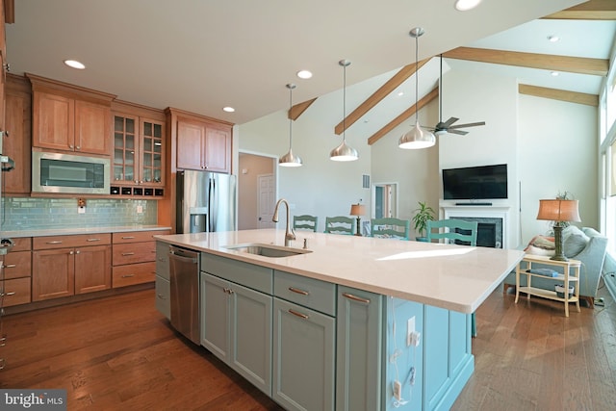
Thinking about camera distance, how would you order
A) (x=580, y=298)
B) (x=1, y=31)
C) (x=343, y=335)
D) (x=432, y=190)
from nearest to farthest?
(x=343, y=335), (x=1, y=31), (x=580, y=298), (x=432, y=190)

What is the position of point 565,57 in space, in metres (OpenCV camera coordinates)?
(3.88, -2.23, 4.25)

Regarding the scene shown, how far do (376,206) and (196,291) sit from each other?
7.53 m

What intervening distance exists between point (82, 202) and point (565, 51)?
7.12 metres

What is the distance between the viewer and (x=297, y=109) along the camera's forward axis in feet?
20.4

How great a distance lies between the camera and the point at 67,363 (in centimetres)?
207

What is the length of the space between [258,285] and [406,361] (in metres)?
0.84

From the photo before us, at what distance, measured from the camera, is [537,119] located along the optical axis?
19.4ft

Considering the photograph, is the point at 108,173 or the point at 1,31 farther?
the point at 108,173

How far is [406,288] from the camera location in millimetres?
1039

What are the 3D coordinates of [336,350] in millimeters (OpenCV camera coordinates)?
(124, 635, 1232)

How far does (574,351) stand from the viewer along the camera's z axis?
2256 mm

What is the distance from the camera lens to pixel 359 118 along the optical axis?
23.6ft

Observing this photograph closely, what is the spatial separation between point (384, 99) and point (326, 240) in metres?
5.45

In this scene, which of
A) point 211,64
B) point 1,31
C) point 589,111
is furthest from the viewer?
point 589,111

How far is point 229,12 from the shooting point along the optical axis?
2057mm

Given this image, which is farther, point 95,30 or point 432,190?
point 432,190

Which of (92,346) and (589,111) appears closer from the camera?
(92,346)

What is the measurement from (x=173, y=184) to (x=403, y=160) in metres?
6.14

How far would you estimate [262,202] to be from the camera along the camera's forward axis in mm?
6676

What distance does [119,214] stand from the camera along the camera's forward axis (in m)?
4.05

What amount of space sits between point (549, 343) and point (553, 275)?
1222 mm

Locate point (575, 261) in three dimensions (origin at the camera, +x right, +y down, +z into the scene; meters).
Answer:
(3.03, 0.63, 3.20)
